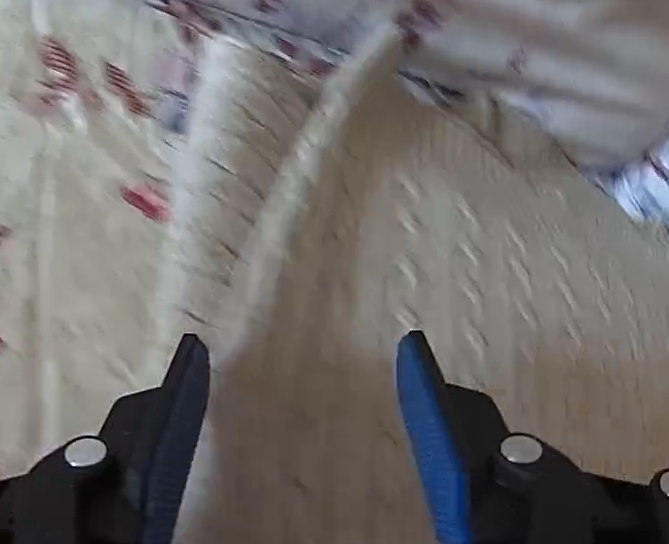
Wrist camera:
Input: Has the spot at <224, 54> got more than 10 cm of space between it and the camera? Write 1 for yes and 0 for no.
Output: 1
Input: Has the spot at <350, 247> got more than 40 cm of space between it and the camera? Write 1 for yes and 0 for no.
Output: 0
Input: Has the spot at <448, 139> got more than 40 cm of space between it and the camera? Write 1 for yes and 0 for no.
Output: 0
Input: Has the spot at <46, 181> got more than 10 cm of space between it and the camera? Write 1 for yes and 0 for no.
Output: 1
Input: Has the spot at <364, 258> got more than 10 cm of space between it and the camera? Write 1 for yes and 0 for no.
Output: 1
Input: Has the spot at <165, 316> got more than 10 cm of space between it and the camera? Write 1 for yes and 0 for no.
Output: 1
